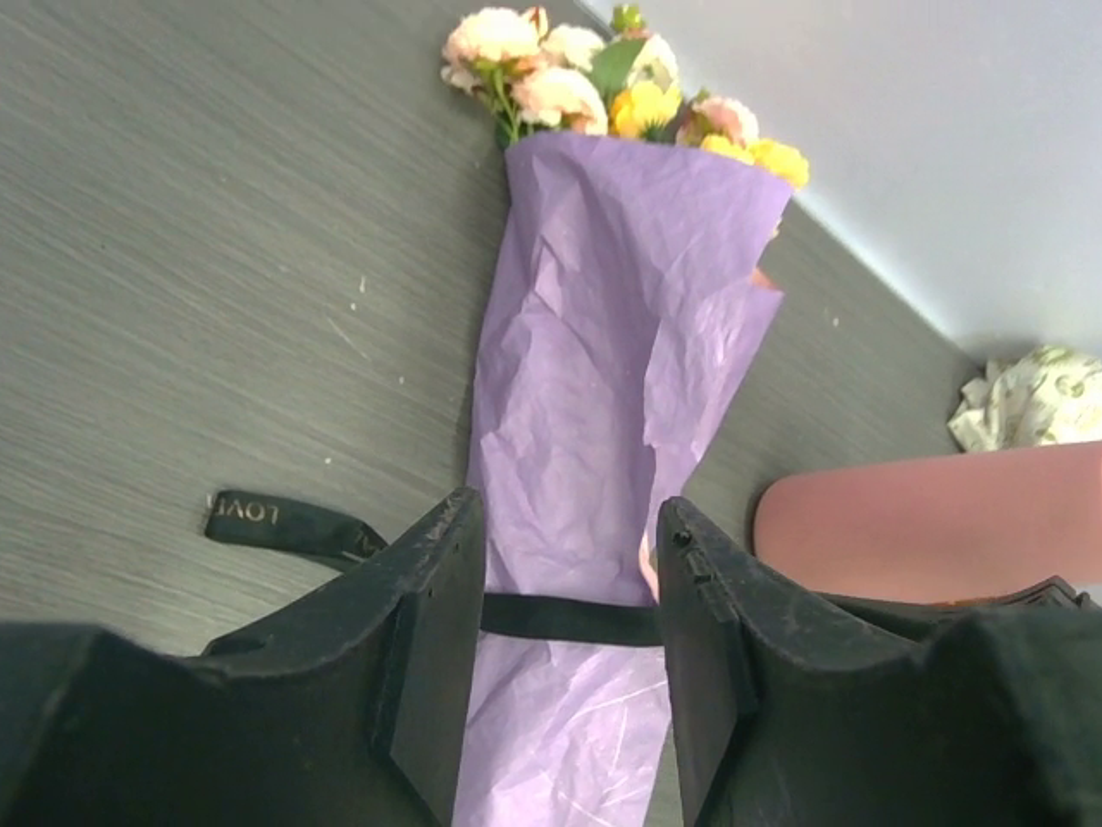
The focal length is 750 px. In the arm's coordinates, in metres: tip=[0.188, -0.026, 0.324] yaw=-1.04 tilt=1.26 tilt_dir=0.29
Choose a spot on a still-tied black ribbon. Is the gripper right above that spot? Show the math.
Still-tied black ribbon: pixel (259, 521)
Going straight down, the gripper lands at: (217, 595)
Offset right in the image: about 0.012 m
Offset up in the image: about 0.038 m
Image right, in the arm's axes = (cos(yaw), sin(yaw)) = (cos(-1.04), sin(-1.04)) = (0.506, -0.862)
Image up, in the arm's axes = (-sin(yaw), cos(yaw)) = (0.862, 0.506)
Move = offset right * image right + offset up * image up = 0.012 * (0.506, -0.862) + 0.038 * (0.862, 0.506) = (0.039, 0.009) m
Goal = tip + move = (0.188, -0.026) + (0.039, 0.009) = (0.227, -0.017) m
Distance to move = sqrt(0.039^2 + 0.009^2) = 0.040 m
Lined up (within 0.02 m)? 0.040 >= 0.02, so no
